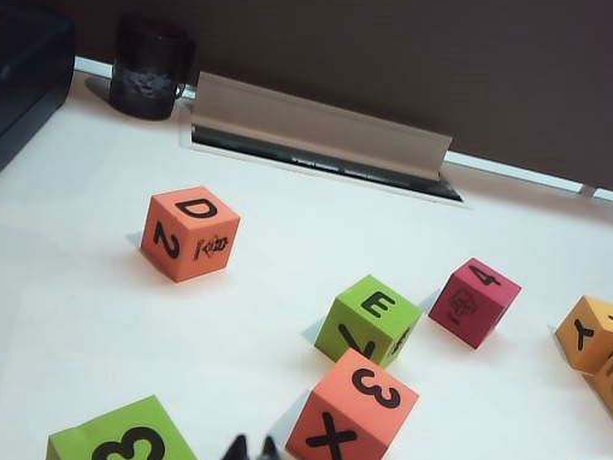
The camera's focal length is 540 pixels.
Which is closer to where the photo was taken from, the surface at (457, 183) or the surface at (99, 397)?
the surface at (99, 397)
Depth of the surface at (252, 275) from the viewer?
46.2 cm
In this photo, does the surface at (5, 441) lie less than 11 cm from the point the shot was taken from?
no
